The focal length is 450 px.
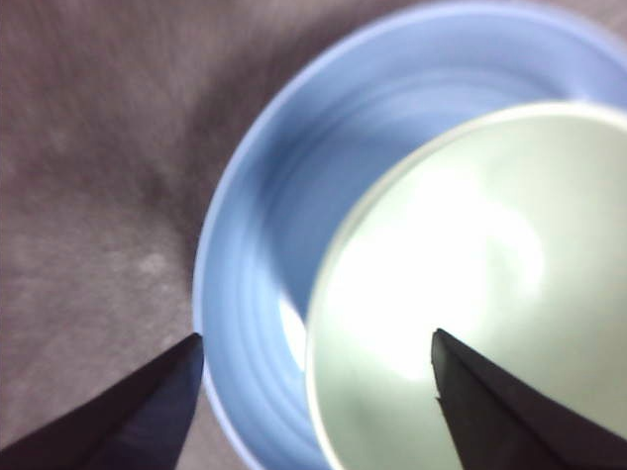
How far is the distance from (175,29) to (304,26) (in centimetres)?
4.5

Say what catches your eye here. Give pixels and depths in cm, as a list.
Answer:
- bowl [491, 295]: 19.2 cm

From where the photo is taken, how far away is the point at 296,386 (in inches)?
7.04

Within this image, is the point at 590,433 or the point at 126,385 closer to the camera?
the point at 590,433

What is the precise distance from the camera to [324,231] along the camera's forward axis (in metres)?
0.17

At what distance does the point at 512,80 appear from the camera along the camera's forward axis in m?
0.17

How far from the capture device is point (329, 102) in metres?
0.16

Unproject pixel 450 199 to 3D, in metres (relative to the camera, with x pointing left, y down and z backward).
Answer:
(-0.055, -0.014, -0.179)

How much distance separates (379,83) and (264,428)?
13.5cm

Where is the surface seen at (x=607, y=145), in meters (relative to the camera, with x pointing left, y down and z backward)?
(-0.087, -0.026, -0.132)

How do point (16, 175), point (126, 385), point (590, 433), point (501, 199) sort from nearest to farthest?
point (590, 433) < point (126, 385) < point (16, 175) < point (501, 199)

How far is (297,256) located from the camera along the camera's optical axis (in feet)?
0.56

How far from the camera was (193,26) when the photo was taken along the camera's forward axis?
0.517ft

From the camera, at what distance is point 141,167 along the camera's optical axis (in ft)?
0.54

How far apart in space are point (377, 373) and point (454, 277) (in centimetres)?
5.2

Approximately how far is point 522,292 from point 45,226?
18.7 centimetres

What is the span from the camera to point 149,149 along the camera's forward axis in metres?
0.16

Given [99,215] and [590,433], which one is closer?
[590,433]
